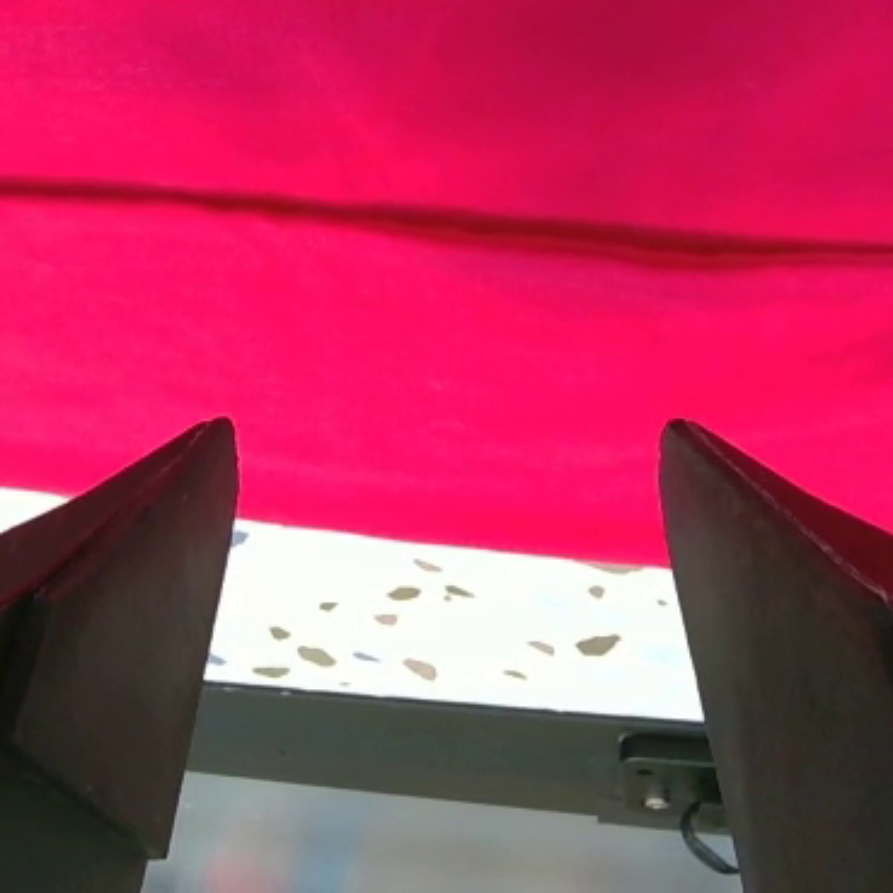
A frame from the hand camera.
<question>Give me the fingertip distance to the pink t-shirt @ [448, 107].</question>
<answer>5.8 centimetres.</answer>
